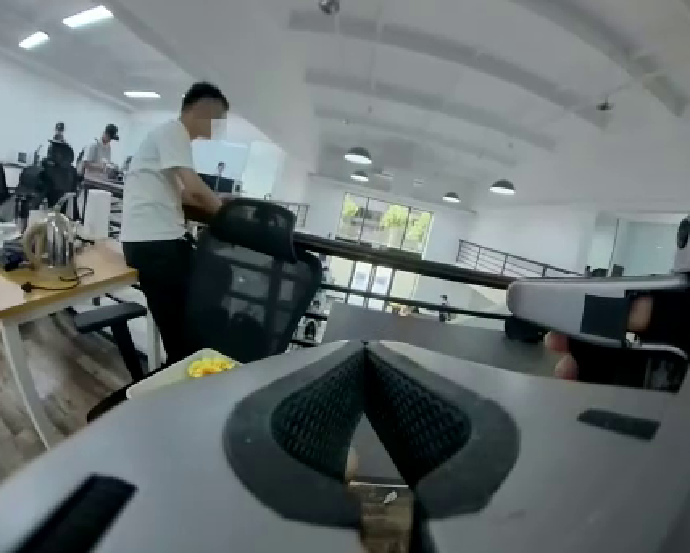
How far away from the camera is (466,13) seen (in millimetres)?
1580

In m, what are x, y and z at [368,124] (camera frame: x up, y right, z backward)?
(3.633, 0.537, -5.133)

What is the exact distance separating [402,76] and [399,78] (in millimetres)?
79

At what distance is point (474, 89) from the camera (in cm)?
303.4

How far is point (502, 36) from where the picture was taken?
171.8 centimetres

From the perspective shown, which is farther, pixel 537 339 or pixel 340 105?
pixel 340 105

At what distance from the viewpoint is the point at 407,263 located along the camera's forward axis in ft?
3.88

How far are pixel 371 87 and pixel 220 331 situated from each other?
15.694 feet

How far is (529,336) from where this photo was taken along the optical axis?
3.547ft

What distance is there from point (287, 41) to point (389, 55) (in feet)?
5.46

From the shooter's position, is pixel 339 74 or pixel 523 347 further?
pixel 339 74

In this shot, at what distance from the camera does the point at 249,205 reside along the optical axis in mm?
797

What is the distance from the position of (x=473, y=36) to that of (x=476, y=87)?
1.21m

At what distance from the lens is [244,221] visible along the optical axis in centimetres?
79.5

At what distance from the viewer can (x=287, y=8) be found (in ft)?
6.64

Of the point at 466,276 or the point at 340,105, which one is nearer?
the point at 466,276

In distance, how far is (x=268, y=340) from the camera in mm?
865

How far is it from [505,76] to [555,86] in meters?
0.81

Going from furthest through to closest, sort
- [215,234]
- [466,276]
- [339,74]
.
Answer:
[339,74], [466,276], [215,234]

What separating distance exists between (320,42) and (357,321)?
13.474 ft

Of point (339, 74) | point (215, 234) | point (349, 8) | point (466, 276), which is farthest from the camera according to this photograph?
point (339, 74)

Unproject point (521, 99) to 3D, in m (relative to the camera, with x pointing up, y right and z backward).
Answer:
(2.858, 2.986, -2.806)

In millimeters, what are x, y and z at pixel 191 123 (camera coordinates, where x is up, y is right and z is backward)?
(696, -761, -926)
